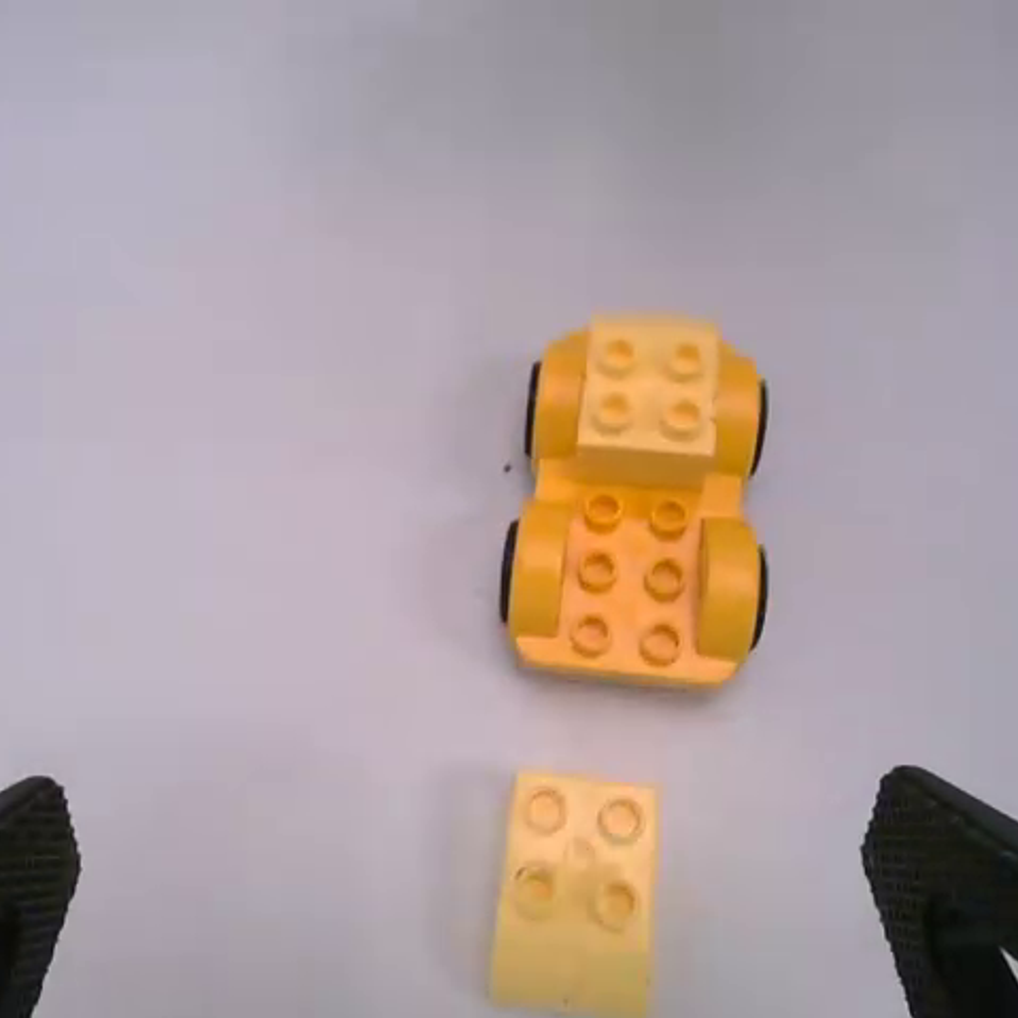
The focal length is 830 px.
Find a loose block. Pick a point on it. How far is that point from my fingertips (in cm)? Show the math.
Where the fingertips would meet: pixel (473, 819), depth ≈ 9.5 cm
Loose block: pixel (577, 917), depth ≈ 16.9 cm
Ahead = object depth − fingertip depth = 16.9 − 9.5 = 7.4 cm
Right of the fingertips ≈ 2.2 cm
Down from the fingertips ≈ 4.7 cm
Straight-line distance = √(ahead² + right² + down²) = √(7.4² + 2.2² + 4.7²) = 9.0 cm
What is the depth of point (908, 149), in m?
0.277
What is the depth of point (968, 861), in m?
0.076
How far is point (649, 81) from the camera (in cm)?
30.1
